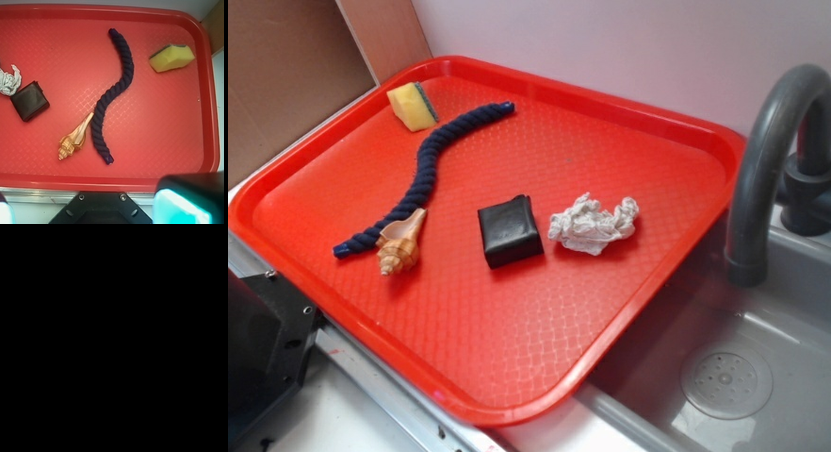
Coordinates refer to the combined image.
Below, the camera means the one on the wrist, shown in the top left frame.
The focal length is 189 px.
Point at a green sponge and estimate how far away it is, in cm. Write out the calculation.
Location: (172, 57)
Opposite edges: (149, 62), (192, 52)
Size in the image = √((192 − 149)² + (62 − 52)²) = 44 px
Physical size ≈ 7.0 cm
Depth = focal length × physical size ÷ size in the image = 189 × 7.0 ÷ 44 = 30.1 cm
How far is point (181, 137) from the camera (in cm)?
30.0
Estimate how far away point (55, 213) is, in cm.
28.5
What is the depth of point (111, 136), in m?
0.30
